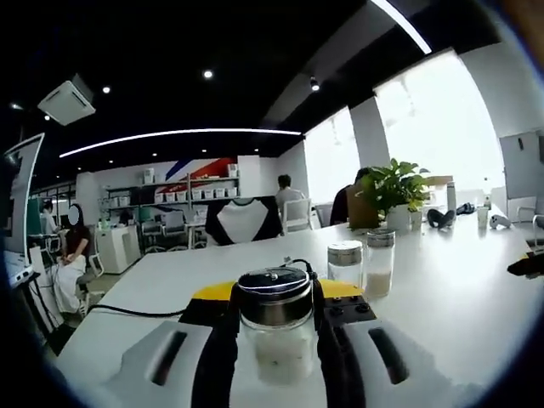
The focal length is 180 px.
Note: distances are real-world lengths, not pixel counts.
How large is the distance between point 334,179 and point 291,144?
190.4 cm

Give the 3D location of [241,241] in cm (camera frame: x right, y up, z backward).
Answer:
(-21.0, -22.4, -100.4)

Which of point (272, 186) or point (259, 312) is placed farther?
point (272, 186)

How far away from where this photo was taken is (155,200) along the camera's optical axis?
4.029 m

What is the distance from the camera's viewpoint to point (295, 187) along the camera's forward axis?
15.868ft

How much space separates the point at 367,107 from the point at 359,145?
69.0cm

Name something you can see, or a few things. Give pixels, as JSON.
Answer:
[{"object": "clear seasoning bottle", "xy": [274, 327]}, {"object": "white bench", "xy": [450, 289]}]

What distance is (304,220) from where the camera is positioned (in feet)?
8.380

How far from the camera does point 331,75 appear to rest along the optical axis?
218.4cm

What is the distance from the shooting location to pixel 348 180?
3127 millimetres

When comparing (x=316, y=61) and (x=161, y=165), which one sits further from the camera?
(x=161, y=165)

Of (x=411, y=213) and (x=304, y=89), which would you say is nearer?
(x=411, y=213)

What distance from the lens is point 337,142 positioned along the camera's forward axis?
3262mm

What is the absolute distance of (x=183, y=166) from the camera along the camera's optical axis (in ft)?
14.867

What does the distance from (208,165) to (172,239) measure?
2334 mm

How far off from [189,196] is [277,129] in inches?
110.09

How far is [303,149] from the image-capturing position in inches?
169.79

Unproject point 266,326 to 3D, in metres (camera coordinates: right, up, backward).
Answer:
(-0.007, -0.073, -0.087)
